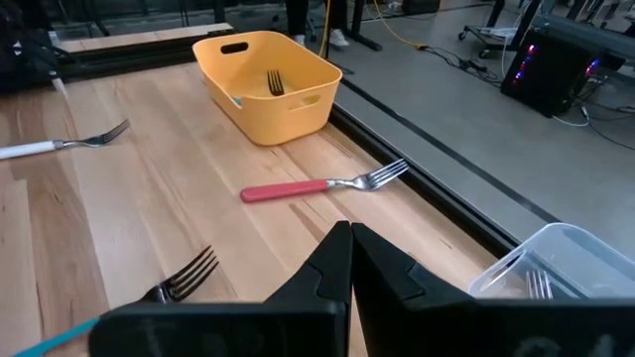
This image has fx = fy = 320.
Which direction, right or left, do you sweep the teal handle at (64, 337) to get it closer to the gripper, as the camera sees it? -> right
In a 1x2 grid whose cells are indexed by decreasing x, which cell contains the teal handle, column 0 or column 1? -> column 1
